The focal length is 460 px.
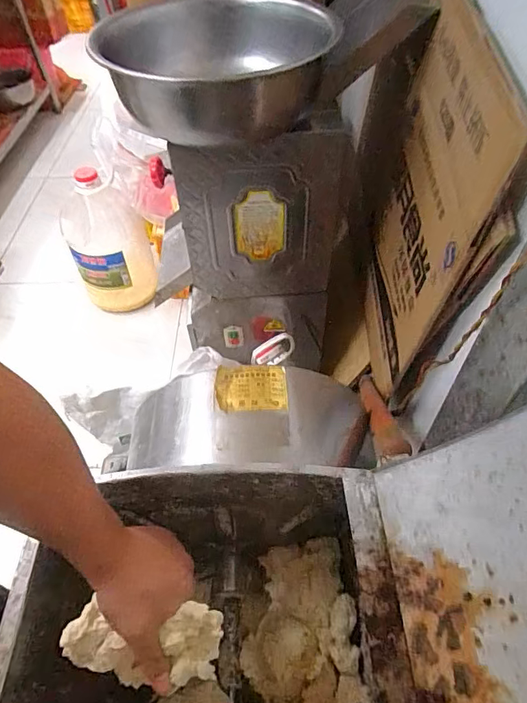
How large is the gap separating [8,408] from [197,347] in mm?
812

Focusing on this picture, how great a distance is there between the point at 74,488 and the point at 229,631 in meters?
0.329

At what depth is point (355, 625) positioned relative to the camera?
20.54 inches

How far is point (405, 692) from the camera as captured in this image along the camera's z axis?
36.0 centimetres

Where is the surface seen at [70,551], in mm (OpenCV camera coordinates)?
(-162, 168, 386)

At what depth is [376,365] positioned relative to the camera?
1.169 metres

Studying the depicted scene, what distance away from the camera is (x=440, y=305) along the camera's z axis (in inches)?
26.73

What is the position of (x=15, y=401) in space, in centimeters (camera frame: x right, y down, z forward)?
(-18.3, 3.6, 33.8)

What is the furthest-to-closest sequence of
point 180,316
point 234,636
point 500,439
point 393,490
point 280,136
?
point 180,316, point 280,136, point 234,636, point 393,490, point 500,439

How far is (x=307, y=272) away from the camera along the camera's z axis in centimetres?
100.9

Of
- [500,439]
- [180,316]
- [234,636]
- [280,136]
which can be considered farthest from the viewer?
[180,316]

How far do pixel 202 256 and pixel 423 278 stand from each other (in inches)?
17.13

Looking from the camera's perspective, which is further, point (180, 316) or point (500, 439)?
point (180, 316)

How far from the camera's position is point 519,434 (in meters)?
0.377

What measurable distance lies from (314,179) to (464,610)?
27.14 inches

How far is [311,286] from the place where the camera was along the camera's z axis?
103.6 cm

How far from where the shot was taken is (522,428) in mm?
376

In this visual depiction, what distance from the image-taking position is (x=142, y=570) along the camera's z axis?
0.411m

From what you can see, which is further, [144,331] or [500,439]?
[144,331]

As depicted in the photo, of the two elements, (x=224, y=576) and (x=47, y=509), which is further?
(x=224, y=576)

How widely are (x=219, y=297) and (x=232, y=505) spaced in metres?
0.599

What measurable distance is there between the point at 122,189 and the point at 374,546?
137.7cm

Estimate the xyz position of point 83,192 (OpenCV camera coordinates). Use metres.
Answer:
(-0.551, -0.485, 1.401)
